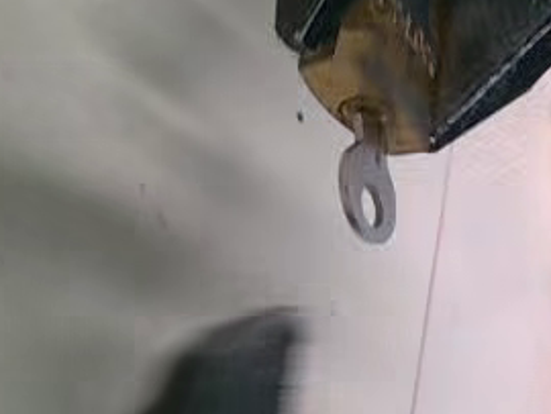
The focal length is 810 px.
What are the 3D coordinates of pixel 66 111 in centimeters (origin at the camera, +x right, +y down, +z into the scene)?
(-3.3, -1.5, 13.9)

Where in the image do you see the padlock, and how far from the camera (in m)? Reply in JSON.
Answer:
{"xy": [384, 49], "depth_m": 0.103}

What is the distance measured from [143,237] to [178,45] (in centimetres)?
3.8

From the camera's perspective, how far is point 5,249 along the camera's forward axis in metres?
0.128

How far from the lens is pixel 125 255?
0.477 ft

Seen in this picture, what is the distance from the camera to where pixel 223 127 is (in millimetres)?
166

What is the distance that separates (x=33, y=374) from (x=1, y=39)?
2.01 inches

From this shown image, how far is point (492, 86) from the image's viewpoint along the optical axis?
108 mm

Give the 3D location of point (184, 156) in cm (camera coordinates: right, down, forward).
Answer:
(-1.7, -0.9, 15.8)

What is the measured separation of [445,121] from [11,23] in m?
0.069

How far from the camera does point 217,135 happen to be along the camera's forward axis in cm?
16.5

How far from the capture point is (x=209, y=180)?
16.2 cm

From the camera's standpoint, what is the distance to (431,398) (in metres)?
0.245

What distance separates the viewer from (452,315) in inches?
10.31

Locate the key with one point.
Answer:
(368, 186)

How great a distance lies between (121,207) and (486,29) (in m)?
0.070
